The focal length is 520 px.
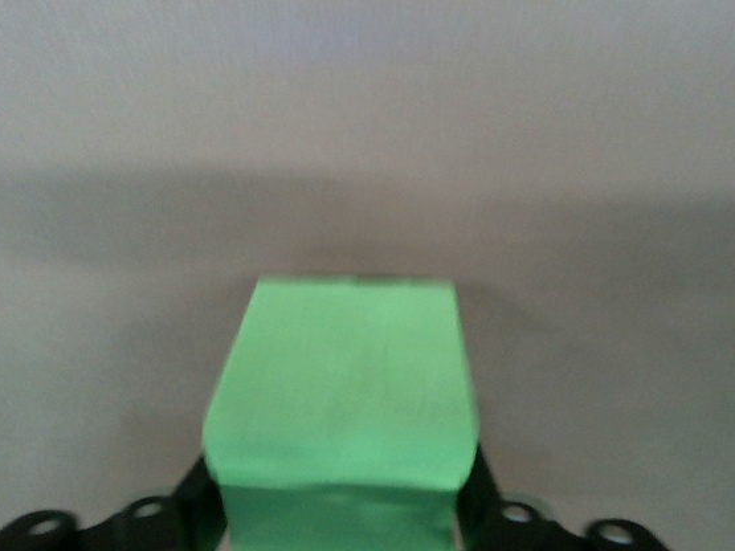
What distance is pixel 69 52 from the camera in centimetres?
15.4

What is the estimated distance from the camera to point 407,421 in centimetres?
11.9

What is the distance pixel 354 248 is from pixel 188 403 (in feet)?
0.30

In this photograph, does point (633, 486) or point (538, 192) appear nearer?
point (538, 192)

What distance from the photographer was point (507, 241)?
0.16 m

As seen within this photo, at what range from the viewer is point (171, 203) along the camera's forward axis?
6.64 inches

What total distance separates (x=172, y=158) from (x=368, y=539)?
12.5 cm

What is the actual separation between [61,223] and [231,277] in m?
0.06

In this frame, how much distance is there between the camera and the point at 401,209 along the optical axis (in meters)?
0.16

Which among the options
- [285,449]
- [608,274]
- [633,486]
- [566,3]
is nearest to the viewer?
[285,449]

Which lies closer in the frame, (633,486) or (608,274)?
(608,274)

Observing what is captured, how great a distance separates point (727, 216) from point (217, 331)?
172 millimetres

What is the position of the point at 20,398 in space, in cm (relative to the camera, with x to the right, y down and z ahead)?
(-13.7, 4.8, 20.3)

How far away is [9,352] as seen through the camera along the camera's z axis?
19.6 centimetres

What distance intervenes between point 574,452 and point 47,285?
20.2cm

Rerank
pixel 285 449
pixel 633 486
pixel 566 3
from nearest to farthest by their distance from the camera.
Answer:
pixel 285 449
pixel 566 3
pixel 633 486

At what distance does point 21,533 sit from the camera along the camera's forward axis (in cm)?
10.2

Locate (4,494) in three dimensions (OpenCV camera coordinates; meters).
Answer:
(-0.157, 0.095, 0.223)

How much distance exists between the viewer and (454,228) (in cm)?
16.4

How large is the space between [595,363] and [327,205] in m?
0.11

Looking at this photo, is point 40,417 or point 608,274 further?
point 40,417

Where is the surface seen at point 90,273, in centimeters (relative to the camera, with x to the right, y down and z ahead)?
(-9.7, -0.1, 18.0)

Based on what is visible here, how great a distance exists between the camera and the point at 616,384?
179 mm
